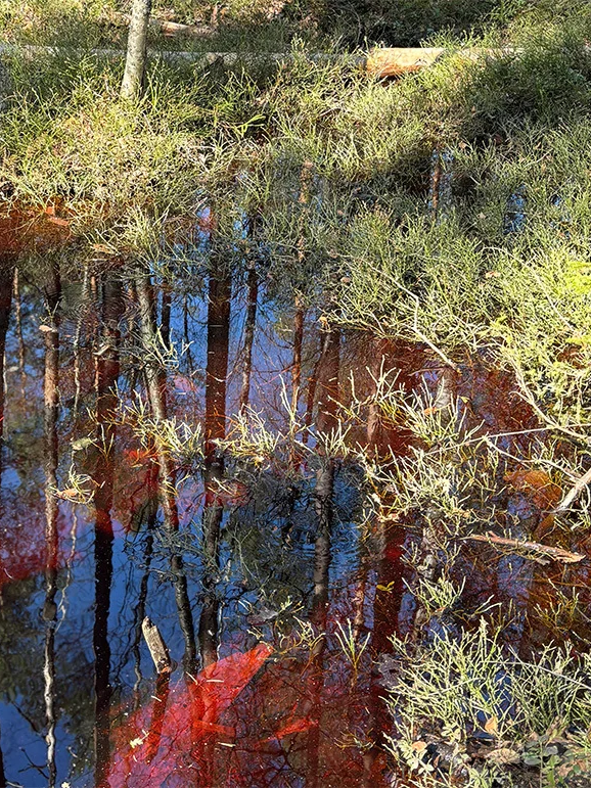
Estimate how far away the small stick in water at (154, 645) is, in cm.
370.9
